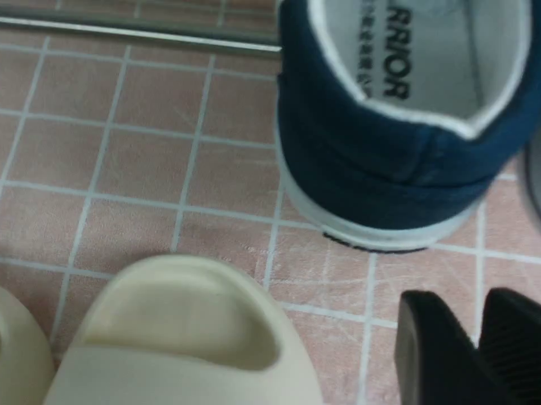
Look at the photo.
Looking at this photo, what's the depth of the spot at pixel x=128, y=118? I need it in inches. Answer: Approximately 10.8 inches
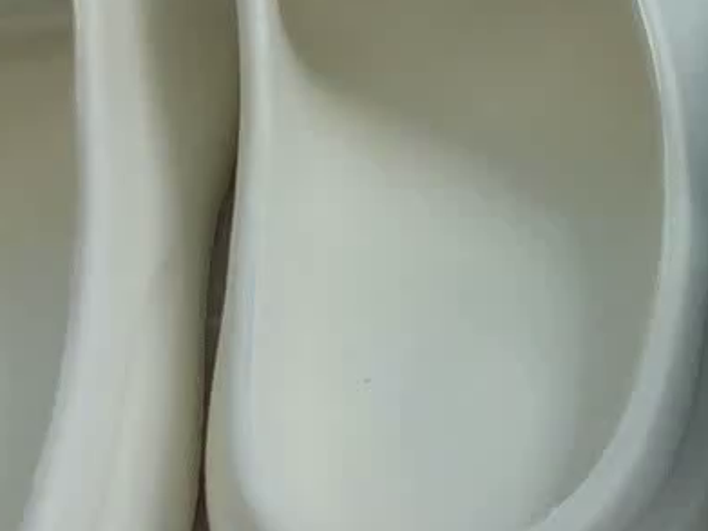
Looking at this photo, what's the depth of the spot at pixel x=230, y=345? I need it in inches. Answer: Approximately 11.5 inches
